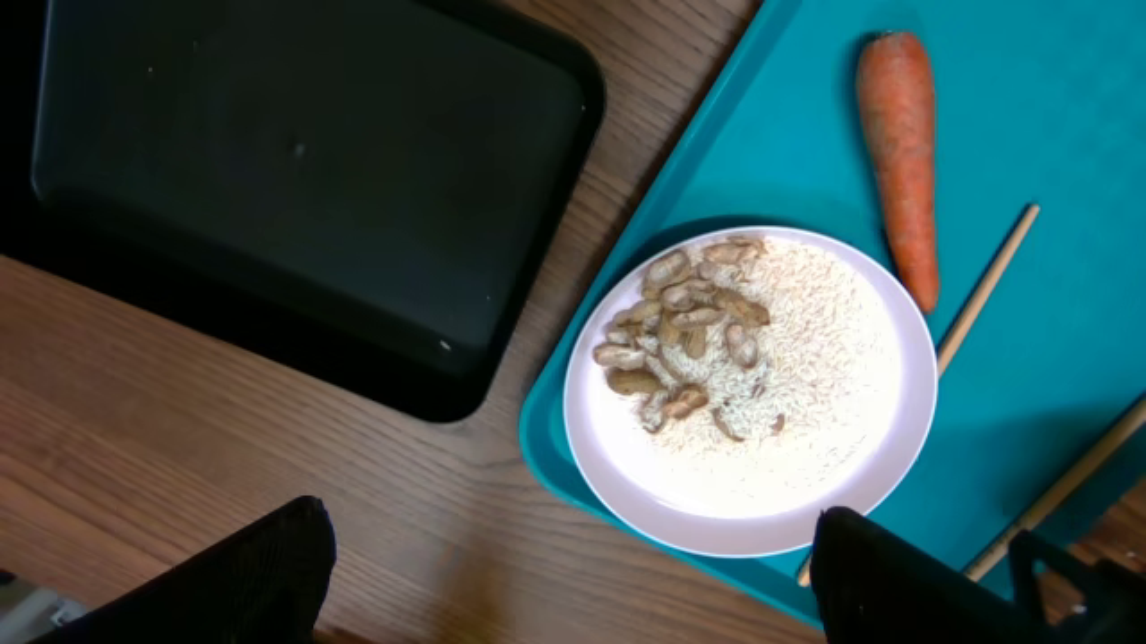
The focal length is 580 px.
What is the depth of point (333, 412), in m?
0.33
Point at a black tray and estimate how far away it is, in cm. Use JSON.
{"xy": [292, 161], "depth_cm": 28.5}
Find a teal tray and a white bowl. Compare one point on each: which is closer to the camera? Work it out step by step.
Teal tray: pixel (1035, 59), depth ≈ 25.4 cm
White bowl: pixel (713, 535), depth ≈ 32.7 cm
Depths: 25.4 < 32.7
Answer: teal tray
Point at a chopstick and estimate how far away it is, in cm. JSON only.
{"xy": [976, 303], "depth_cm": 28.6}
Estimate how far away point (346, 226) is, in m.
0.29
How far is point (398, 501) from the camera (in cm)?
35.2
